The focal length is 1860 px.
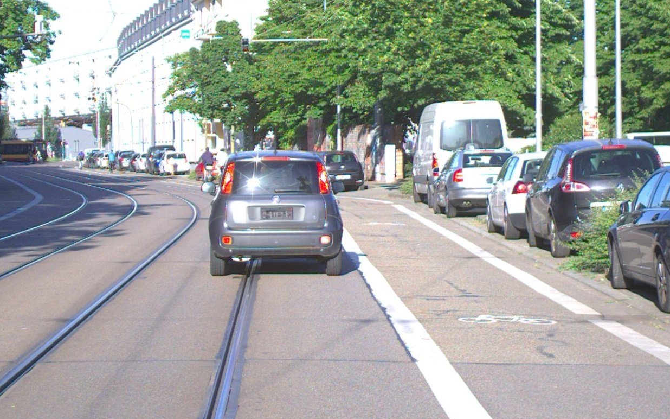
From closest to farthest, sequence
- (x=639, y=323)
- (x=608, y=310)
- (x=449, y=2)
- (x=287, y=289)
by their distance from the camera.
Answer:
(x=639, y=323), (x=608, y=310), (x=287, y=289), (x=449, y=2)

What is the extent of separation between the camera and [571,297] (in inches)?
806

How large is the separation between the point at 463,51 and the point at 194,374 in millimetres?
42559

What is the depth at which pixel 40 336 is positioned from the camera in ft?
51.3

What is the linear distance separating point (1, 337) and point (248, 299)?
4351mm

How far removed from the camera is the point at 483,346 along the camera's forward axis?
15.2 meters

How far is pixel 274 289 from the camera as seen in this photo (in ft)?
67.5

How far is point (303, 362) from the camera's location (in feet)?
45.1

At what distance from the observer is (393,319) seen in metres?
17.4

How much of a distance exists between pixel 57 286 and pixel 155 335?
5785mm

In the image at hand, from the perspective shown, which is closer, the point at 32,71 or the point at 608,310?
the point at 608,310

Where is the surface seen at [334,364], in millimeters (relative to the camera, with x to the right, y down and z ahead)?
(-1, 1129, 13628)

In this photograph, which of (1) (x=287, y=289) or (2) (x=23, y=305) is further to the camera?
(1) (x=287, y=289)

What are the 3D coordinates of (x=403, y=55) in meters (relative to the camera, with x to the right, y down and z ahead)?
(2.02, -4.51, 54.83)

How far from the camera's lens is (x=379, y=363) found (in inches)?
537

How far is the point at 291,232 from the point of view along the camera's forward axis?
70.6 ft

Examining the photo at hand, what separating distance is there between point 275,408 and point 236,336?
4319 mm

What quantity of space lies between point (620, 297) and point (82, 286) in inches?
240

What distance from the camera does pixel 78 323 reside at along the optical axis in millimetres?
16835

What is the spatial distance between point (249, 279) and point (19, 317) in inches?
211

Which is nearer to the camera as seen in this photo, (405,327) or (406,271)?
(405,327)

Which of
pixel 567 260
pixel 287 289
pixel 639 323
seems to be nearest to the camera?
pixel 639 323

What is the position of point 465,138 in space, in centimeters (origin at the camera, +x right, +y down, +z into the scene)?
(320, -172, 4539)
